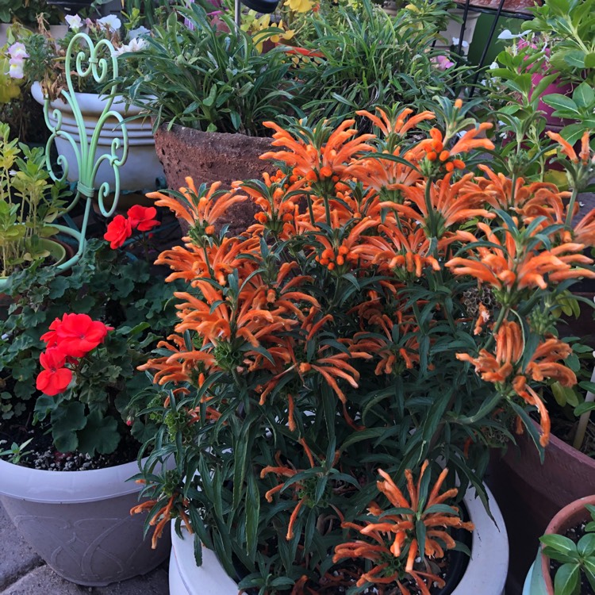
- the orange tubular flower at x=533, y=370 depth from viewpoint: 32 in
